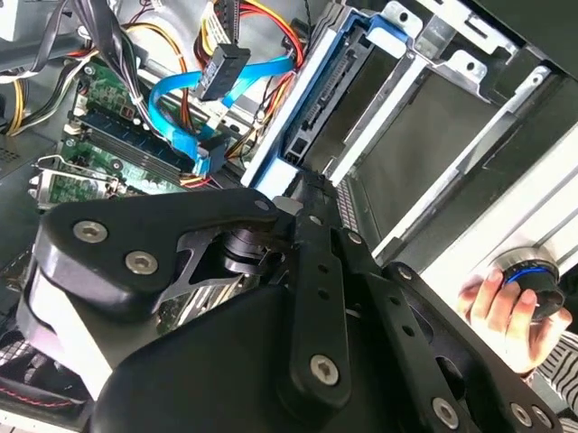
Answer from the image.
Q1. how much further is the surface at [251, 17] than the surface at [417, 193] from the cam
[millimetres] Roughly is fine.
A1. 57 millimetres

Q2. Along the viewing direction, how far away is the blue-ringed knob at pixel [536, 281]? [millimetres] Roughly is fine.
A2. 367 millimetres

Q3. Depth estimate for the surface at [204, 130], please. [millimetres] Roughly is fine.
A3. 268 millimetres

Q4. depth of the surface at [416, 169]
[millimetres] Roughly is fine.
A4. 239 millimetres

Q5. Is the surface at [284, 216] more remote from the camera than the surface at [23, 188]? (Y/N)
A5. N

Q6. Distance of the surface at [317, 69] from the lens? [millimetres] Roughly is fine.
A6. 166 millimetres

